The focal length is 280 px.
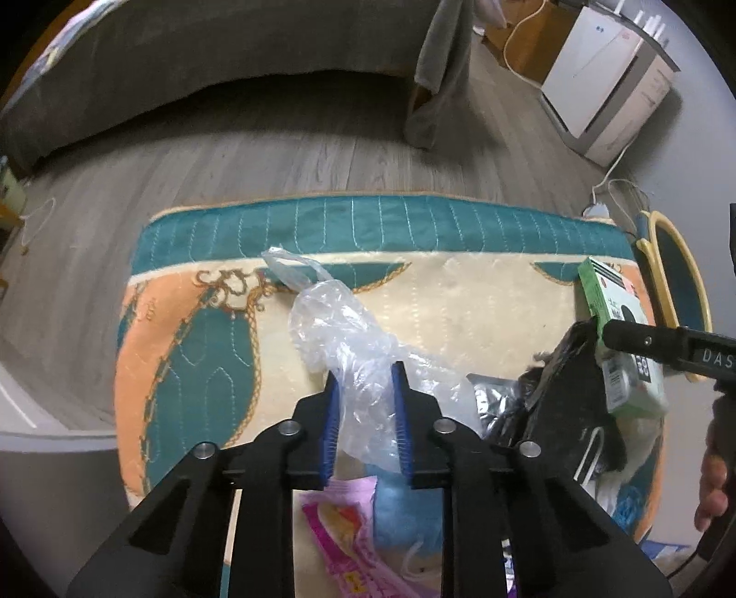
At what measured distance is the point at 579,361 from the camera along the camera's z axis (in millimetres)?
121

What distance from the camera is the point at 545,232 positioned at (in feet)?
0.67

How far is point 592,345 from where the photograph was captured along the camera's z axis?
0.12 m

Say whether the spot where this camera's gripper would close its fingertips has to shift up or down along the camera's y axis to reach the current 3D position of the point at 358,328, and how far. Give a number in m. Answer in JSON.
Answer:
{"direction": "up", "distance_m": 0.023}

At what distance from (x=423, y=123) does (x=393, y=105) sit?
6.91 inches

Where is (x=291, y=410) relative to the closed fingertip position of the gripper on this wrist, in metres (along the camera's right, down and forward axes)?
(-0.045, 0.027, 0.022)

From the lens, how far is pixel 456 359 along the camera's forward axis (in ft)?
0.57

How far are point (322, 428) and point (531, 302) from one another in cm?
17.9

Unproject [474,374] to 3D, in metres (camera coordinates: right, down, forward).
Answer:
(0.069, 0.046, 0.170)

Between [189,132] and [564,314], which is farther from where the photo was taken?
[189,132]

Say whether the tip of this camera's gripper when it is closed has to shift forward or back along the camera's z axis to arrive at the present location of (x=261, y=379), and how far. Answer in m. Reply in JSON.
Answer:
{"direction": "forward", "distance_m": 0.025}

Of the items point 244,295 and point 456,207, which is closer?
point 244,295

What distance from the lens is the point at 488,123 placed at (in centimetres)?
65.1

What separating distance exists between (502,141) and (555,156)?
0.22 metres

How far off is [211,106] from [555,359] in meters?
0.92

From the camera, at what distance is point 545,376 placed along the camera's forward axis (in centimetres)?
12.4

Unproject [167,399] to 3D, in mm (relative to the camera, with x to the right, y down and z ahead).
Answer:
(-129, 61, 140)

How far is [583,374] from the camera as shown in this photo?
12.1 cm

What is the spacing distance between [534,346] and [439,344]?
0.08m

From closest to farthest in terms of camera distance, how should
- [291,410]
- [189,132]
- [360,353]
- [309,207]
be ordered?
[360,353] → [291,410] → [309,207] → [189,132]

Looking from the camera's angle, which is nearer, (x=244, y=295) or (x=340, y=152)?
(x=244, y=295)

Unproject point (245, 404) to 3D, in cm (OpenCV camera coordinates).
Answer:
(-7.3, 6.0, 14.9)

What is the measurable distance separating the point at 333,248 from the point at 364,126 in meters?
0.55

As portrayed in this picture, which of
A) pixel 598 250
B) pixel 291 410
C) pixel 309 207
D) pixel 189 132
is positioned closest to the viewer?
pixel 291 410

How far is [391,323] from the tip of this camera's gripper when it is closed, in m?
0.05

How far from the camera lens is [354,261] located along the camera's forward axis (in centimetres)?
17.9

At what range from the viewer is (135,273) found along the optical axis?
0.16 m
